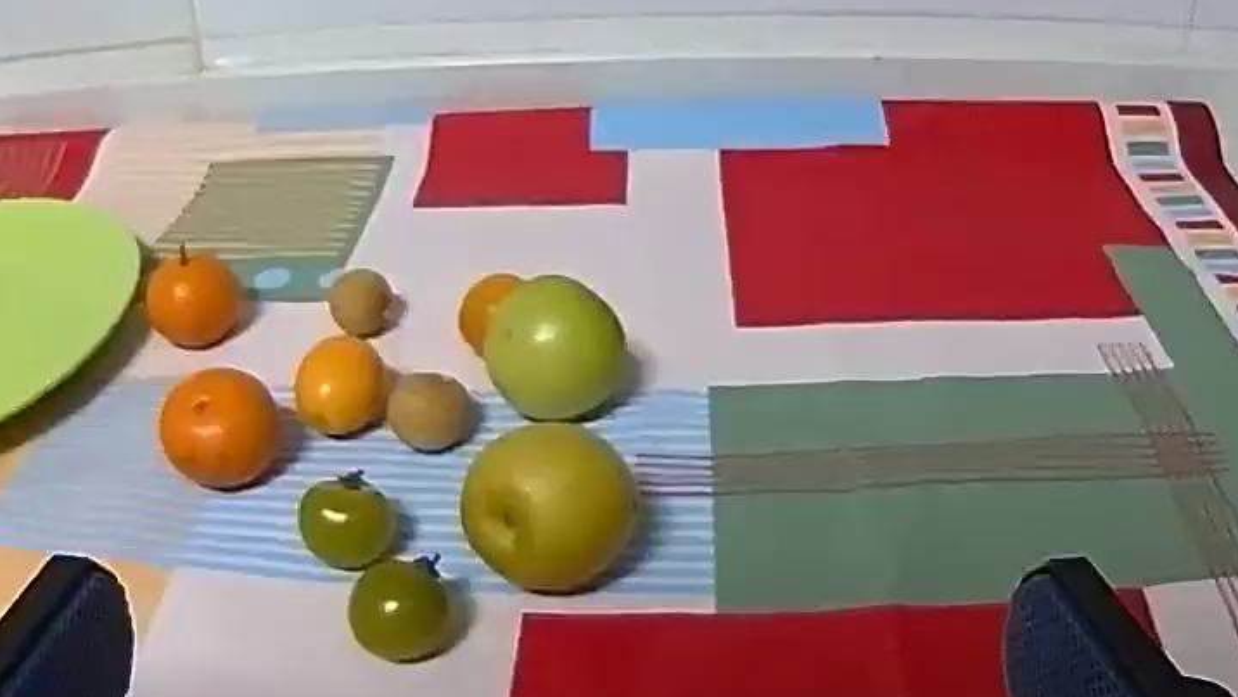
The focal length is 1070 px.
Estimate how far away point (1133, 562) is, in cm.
29.0
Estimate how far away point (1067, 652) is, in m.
0.089
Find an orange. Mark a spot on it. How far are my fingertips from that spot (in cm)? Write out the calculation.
Where the fingertips would meet: pixel (576, 538), depth ≈ 12.9 cm
Orange: pixel (220, 426), depth ≈ 33.6 cm
Forward = object depth - fingertip depth = 33.6 - 12.9 = 20.7 cm
Right of the fingertips ≈ -11.6 cm
Down from the fingertips ≈ 2.3 cm
Total distance = √(forward² + right² + down²) = √(20.7² + (-11.6)² + 2.3²) = 23.8 cm
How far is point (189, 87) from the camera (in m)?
0.600
